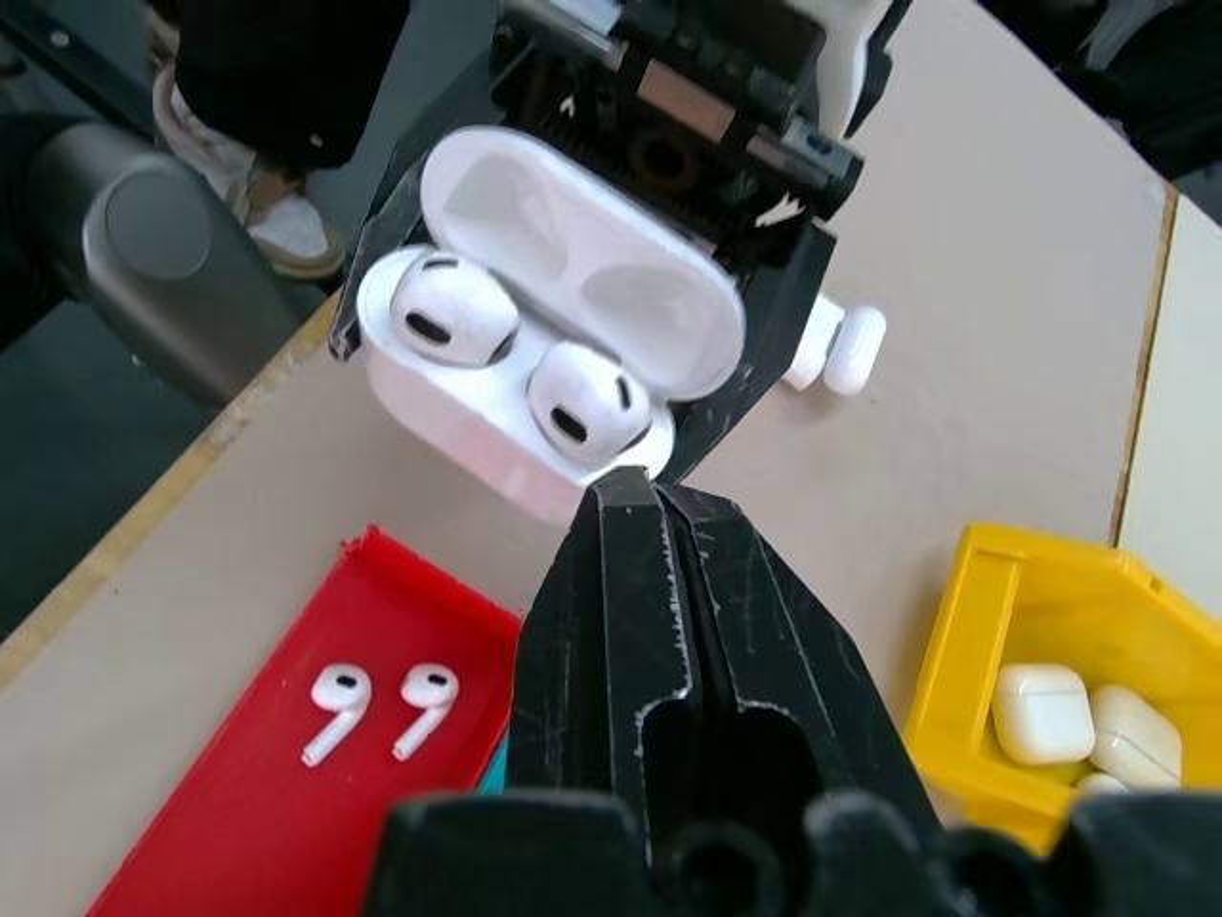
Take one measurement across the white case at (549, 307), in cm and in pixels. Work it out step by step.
Real span ≈ 4.6 cm
Endpoints: (447, 453), (626, 199)
Apparent span = √((626 - 447)² + (453 - 199)²) = 311 px
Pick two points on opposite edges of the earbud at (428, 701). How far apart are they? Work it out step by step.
Real span ≈ 2.4 cm
Endpoints: (423, 741), (433, 663)
Apparent span = √((433 - 423)² + (741 - 663)²) = 79 px
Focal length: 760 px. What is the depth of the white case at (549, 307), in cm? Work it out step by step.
Distance from the camera = focal length × real span / apparent span = 760 × 4.6 / 311 = 11.2 cm
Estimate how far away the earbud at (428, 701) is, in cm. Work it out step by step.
Distance from the camera = focal length × real span / apparent span = 760 × 2.4 / 79 = 23.1 cm
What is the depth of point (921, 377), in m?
0.402
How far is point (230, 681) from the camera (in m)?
0.233
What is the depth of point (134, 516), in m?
0.235
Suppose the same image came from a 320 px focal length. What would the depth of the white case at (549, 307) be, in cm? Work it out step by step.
Distance from the camera = focal length × real span / apparent span = 320 × 4.6 / 311 = 4.7 cm
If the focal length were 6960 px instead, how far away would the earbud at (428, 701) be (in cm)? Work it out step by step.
Distance from the camera = focal length × real span / apparent span = 6960 × 2.4 / 79 = 211.4 cm
